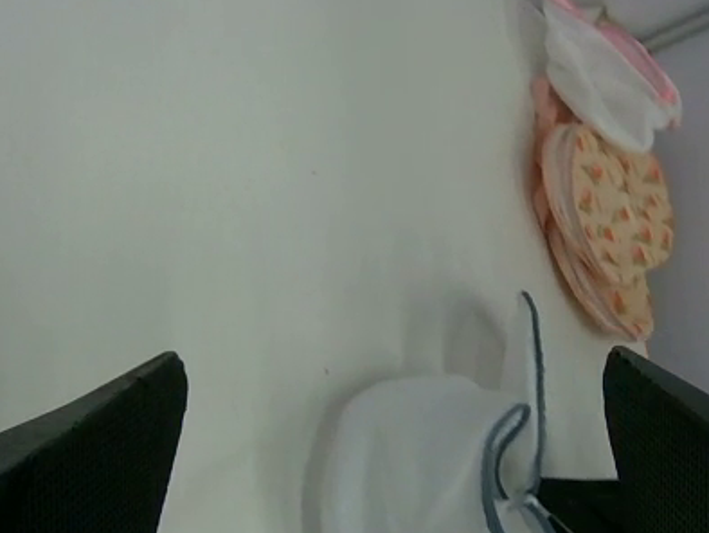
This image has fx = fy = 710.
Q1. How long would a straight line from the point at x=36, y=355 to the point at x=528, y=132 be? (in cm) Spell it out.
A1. Fifty-eight centimetres

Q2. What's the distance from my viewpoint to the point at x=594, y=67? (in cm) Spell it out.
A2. Seventy-seven centimetres

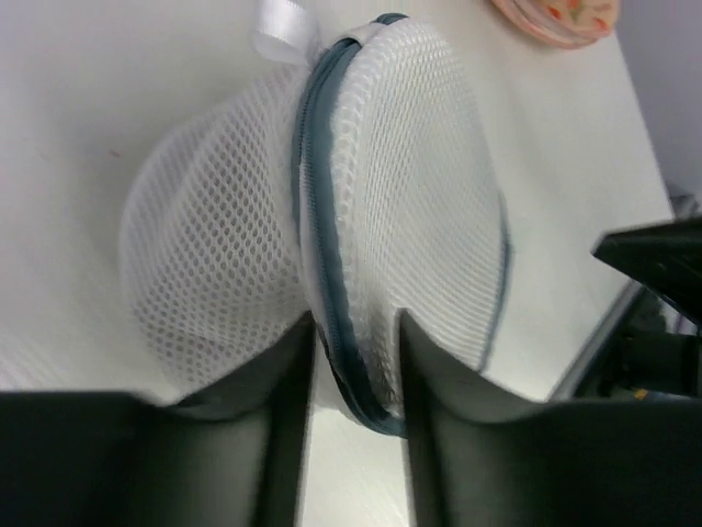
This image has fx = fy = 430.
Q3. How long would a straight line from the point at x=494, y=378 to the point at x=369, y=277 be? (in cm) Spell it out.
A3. Twenty-six centimetres

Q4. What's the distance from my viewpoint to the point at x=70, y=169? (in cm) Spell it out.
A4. Twenty centimetres

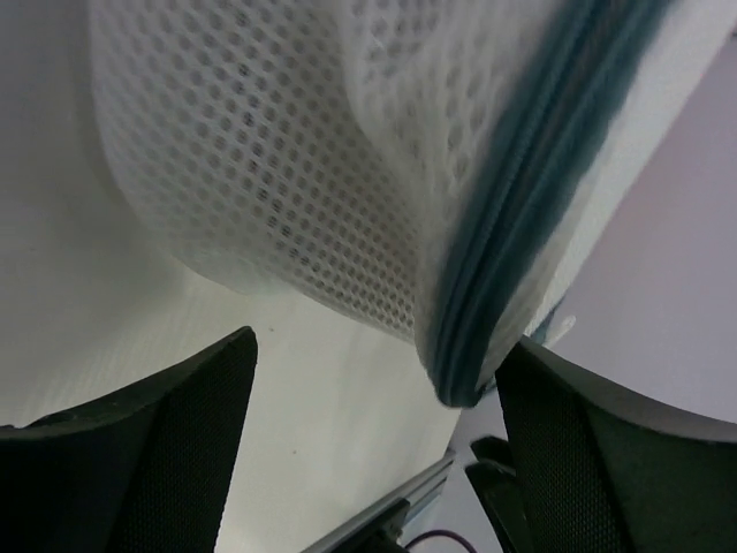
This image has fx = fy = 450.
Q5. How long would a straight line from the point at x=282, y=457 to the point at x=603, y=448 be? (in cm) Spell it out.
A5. Twenty-two centimetres

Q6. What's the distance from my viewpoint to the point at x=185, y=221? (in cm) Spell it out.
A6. Twelve centimetres

